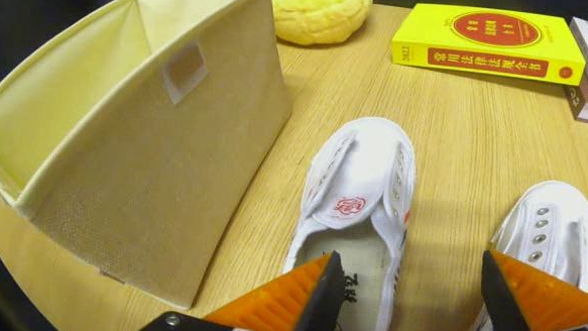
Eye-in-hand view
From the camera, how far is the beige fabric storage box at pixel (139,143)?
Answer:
~170mm
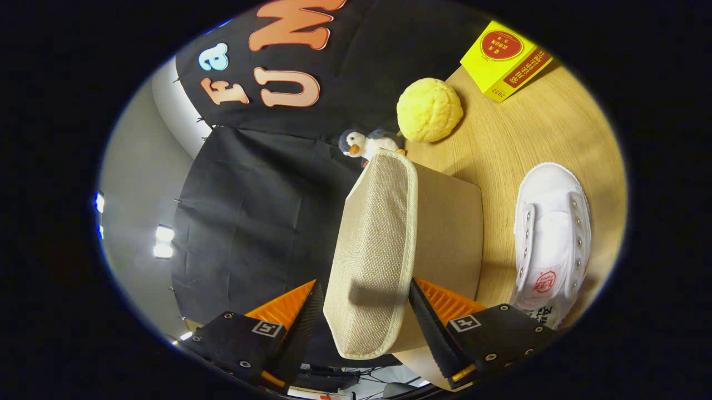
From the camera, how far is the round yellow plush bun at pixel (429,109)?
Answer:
~274mm
